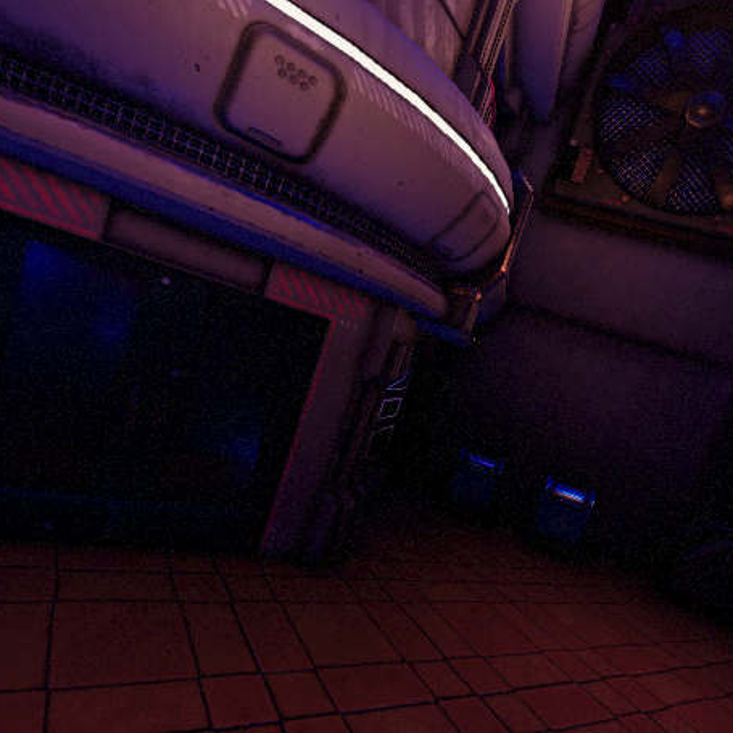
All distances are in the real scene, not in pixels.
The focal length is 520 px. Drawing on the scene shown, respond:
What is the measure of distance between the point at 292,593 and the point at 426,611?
146 centimetres

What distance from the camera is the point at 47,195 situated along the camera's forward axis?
396 cm

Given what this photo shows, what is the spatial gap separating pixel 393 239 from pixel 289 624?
340 cm

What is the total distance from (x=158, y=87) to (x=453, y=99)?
2061 millimetres

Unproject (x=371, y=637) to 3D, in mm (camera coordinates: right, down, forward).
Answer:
(52, 2427, 4521)

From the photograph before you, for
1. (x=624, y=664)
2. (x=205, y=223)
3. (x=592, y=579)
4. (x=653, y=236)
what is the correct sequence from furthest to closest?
(x=653, y=236)
(x=592, y=579)
(x=624, y=664)
(x=205, y=223)

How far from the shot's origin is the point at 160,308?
4.54 m

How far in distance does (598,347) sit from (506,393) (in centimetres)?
196

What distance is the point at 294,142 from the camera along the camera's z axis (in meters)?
3.37

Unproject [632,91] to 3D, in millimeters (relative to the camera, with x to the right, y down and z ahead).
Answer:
(4729, -4862, 9191)

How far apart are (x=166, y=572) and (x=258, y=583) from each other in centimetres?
83

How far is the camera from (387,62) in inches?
134

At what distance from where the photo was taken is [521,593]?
6.54 m

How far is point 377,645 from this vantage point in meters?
4.43

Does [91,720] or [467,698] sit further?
[467,698]

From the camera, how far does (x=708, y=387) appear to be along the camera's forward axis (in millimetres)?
9376

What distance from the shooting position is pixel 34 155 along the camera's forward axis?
10.8 feet

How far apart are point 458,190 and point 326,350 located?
6.58 ft

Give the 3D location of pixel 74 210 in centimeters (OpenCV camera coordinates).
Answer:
(-222, -119, 406)

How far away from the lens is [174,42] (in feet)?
9.54

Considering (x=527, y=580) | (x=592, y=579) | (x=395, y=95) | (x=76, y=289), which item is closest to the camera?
(x=395, y=95)

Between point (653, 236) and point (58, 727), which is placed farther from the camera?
point (653, 236)
